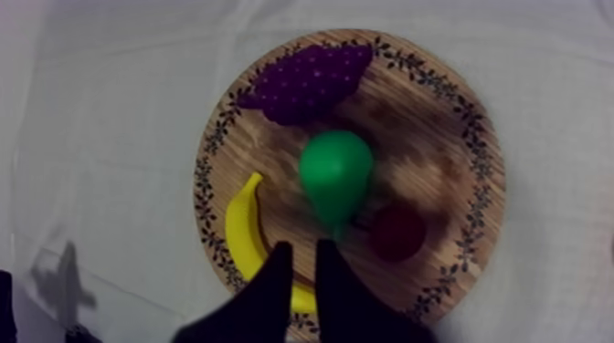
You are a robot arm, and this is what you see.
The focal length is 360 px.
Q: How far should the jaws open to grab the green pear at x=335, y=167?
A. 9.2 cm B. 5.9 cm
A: B
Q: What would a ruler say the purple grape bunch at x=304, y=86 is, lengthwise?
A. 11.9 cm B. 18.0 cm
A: A
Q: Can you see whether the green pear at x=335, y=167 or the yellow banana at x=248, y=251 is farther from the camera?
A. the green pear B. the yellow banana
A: B
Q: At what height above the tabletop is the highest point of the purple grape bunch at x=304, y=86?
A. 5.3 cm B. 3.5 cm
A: A
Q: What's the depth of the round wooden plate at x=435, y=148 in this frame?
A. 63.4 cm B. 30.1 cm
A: B
